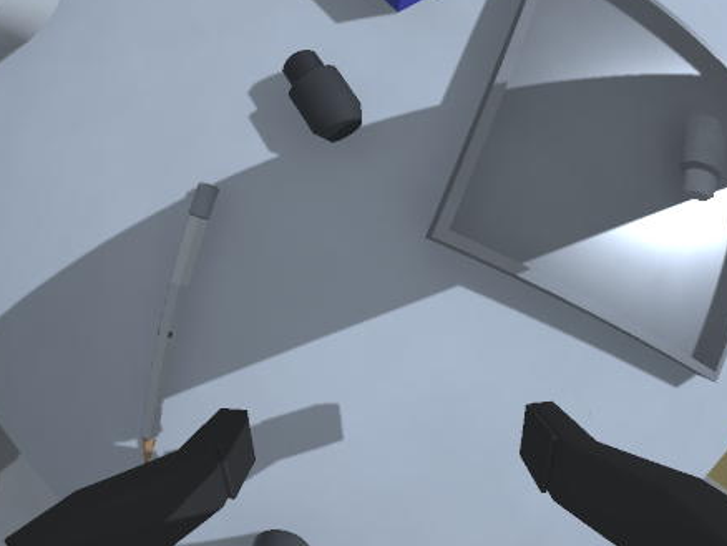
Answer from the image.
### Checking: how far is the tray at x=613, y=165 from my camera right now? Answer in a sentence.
The depth of the tray at x=613, y=165 is 15.6 centimetres.

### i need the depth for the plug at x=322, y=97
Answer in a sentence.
The plug at x=322, y=97 is at a depth of 13.7 centimetres.

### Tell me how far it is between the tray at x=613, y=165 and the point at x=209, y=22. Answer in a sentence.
The 3D distance between the tray at x=613, y=165 and the point at x=209, y=22 comes to 20.6 centimetres.

